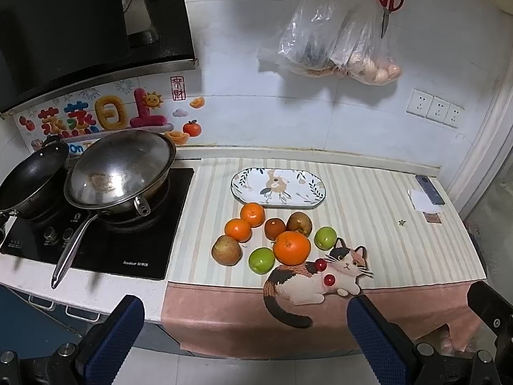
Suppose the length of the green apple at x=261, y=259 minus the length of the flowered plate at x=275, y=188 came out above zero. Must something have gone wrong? yes
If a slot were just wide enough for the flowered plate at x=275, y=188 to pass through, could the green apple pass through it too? yes
